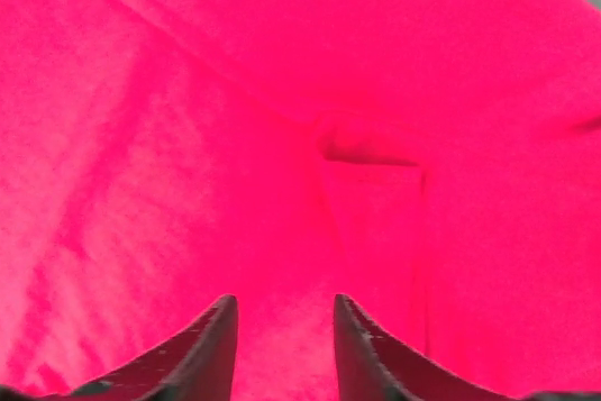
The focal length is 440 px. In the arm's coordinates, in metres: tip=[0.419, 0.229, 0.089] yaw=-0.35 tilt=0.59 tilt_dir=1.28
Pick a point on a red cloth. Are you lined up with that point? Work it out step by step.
Red cloth: pixel (419, 144)
Spot straight below the gripper: (292, 245)
Error right in the picture: about 0.055 m
Error up in the picture: about 0.051 m
Picture right, in the arm's axes = (cos(yaw), sin(yaw)) = (cos(-0.35), sin(-0.35)) = (0.939, -0.343)
Picture up, in the arm's axes = (-sin(yaw), cos(yaw)) = (0.343, 0.939)
Move = error right * picture right + error up * picture up = 0.055 * (0.939, -0.343) + 0.051 * (0.343, 0.939) = (0.069, 0.029) m
New position = tip + move = (0.419, 0.229) + (0.069, 0.029) = (0.488, 0.258) m
Length of the move = sqrt(0.069^2 + 0.029^2) = 0.075 m
Lined up (within 0.02 m)? 0.075 >= 0.02, so no
